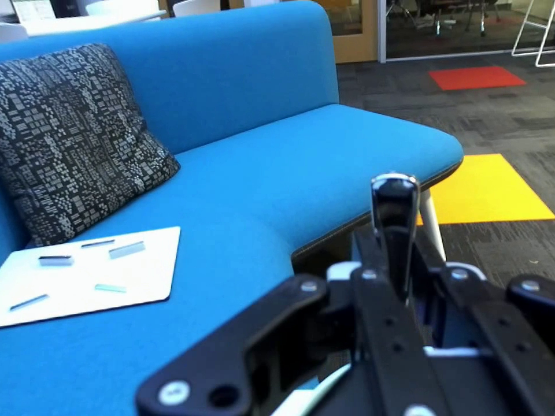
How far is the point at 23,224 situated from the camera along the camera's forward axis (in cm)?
87.0

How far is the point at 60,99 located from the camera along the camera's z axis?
0.87 metres

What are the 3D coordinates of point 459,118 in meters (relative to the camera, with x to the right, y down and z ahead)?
(1.144, -0.567, 2.593)

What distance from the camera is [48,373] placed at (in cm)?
55.9

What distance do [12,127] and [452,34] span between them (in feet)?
17.61

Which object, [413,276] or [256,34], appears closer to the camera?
[413,276]

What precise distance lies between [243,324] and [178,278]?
24.45 inches

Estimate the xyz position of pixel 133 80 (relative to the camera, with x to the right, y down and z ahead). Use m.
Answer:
(-0.352, -0.313, 1.074)

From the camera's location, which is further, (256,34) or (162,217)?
(256,34)

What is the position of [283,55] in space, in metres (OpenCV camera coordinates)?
(0.020, -0.474, 1.324)

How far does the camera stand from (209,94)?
3.973 ft

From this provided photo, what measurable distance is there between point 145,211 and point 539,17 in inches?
209.83

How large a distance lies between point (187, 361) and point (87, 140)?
0.90 metres

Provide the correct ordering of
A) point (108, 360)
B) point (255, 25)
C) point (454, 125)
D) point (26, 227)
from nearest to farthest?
point (108, 360)
point (26, 227)
point (255, 25)
point (454, 125)

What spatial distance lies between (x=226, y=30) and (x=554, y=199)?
141.3 cm

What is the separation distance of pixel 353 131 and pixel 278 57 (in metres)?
0.34

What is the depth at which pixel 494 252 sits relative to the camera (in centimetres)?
139.1

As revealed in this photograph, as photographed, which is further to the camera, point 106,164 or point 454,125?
point 454,125

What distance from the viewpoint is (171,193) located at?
3.213 ft

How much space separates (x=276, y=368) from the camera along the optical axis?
104 millimetres

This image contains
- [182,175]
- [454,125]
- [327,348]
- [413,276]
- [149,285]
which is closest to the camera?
[327,348]

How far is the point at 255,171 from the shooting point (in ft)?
3.41

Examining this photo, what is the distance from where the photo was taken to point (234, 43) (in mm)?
1210
